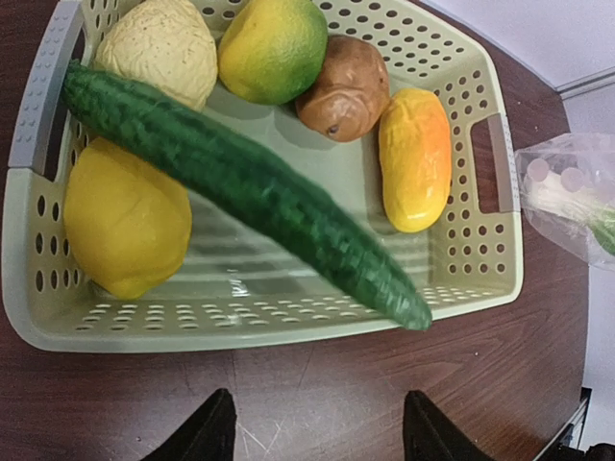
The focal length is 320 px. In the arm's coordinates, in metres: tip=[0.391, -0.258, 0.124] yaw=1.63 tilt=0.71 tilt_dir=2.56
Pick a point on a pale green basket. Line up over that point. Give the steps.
Pale green basket: at (240, 293)
Where the gripper would land: (236, 343)
Offset right in the image ≈ 0.002 m
Offset up in the image ≈ 0.032 m
Image right, in the arm's axes = (cos(yaw), sin(yaw)) = (cos(1.63), sin(1.63)) = (-0.059, 0.998)
Image up, in the arm's axes = (-sin(yaw), cos(yaw)) = (-0.998, -0.059)
Move = offset right × image right + offset up × image up = 0.002 × (-0.059, 0.998) + 0.032 × (-0.998, -0.059) = (-0.032, 0.000) m
Target = tip + move = (0.391, -0.258) + (-0.032, 0.000) = (0.359, -0.258) m
Length of the move = √((-0.032)² + 0.000²) = 0.032 m
Lined up to begin with (within 0.02 m)? 0.032 ≥ 0.02, so no
